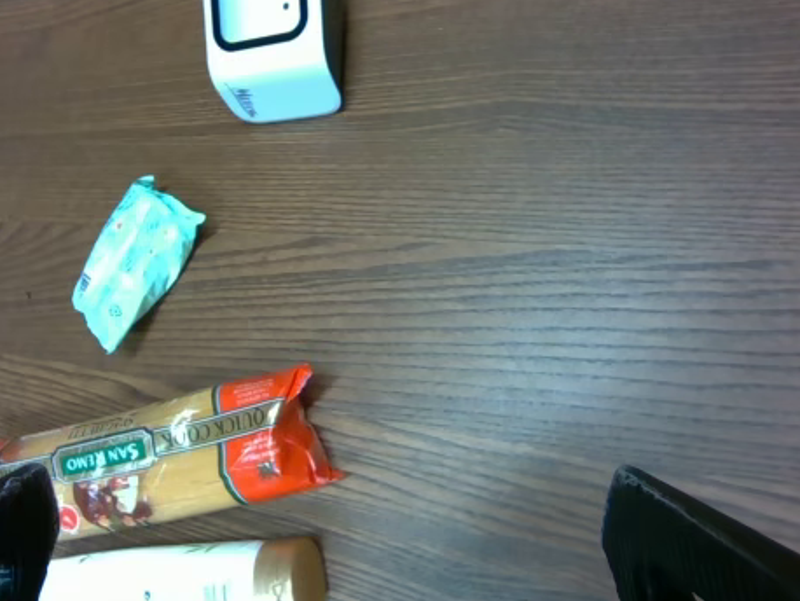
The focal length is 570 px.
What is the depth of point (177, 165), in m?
0.471
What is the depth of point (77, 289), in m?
0.451
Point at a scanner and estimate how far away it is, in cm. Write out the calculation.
Location: (275, 44)
Edge pixels: (206, 50), (343, 50)
Apparent span = 343 - 206 = 137 px
Real span ≈ 9.7 cm
Distance from the camera = focal length * real span / apparent span = 570 * 9.7 / 137 = 40.4 cm
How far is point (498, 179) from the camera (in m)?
0.371
